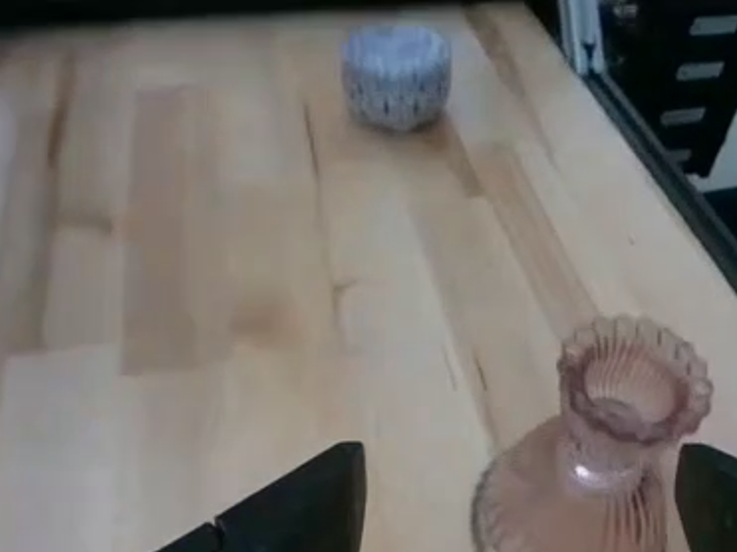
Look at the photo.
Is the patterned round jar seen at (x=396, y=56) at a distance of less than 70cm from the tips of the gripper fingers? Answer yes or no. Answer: Yes
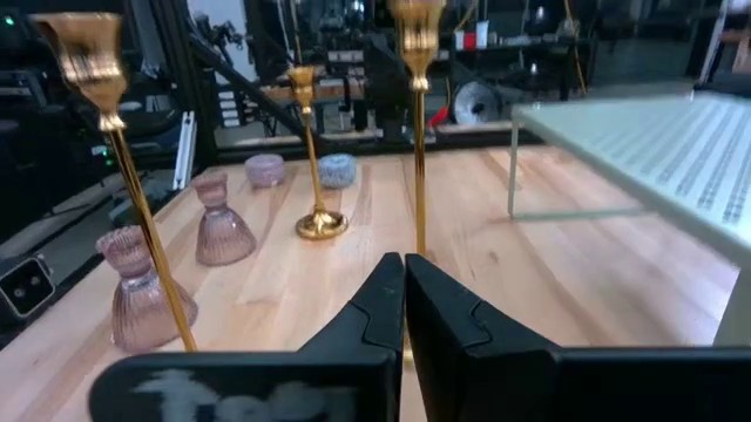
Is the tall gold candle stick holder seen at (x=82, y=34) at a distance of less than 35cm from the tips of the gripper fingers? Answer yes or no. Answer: Yes
